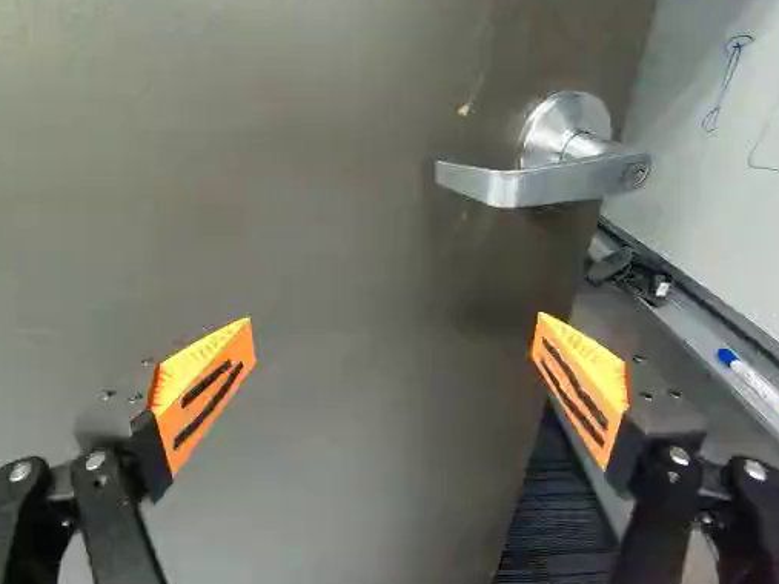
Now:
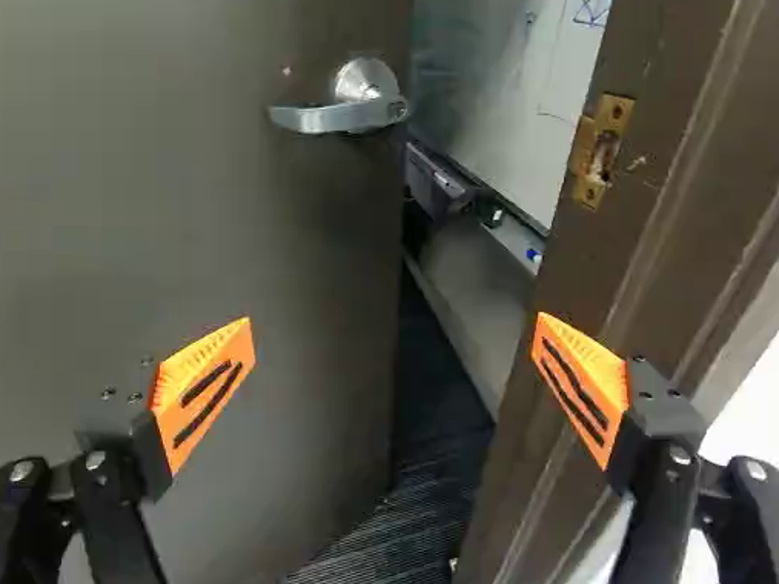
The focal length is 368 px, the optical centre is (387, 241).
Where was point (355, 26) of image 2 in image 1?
[568, 47]
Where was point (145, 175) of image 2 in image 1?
[262, 252]
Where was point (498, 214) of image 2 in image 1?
[664, 288]
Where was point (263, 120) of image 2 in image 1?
[424, 175]
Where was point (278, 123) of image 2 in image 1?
[443, 184]
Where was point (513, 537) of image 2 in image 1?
out of view
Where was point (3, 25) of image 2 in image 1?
[97, 39]
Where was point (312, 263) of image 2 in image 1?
[450, 364]
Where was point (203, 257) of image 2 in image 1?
[319, 356]
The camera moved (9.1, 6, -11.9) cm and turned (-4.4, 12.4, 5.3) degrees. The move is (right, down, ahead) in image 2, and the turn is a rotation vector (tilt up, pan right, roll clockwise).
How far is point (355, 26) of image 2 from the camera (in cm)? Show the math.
Match in image 1: (568, 47)
Lens distortion: small
With the camera's turn undone = (568, 47) rotated by (4.4, -12.4, -5.3) degrees = (464, 13)
Parallax in x = 464 - 355 = 109 px
Pixels from centre = 464 - 387 = 77 px
Depth = (focal length * move right - pixels from centre * move ahead) / parallax = (368 * 9.1 - 77 * (-11.9)) / 109 = (3348.8 - (-916.3)) / 109 = 4265.1 / 109 = 39.1 cm
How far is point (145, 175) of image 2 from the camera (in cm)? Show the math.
Match in image 1: (262, 252)
Lens distortion: small
With the camera's turn undone = (262, 252) rotated by (4.4, -12.4, -5.3) degrees = (165, 240)
Parallax in y = 240 - 175 = 65 px
Pixels from centre = 240 - 241 = -1 px
Depth = (focal length * move down - pixels from centre * move ahead) / parallax = (368 * 6 - (-1) * (-11.9)) / 65 = (2208 - 11.9) / 65 = 2196.1 / 65 = 33.8 cm
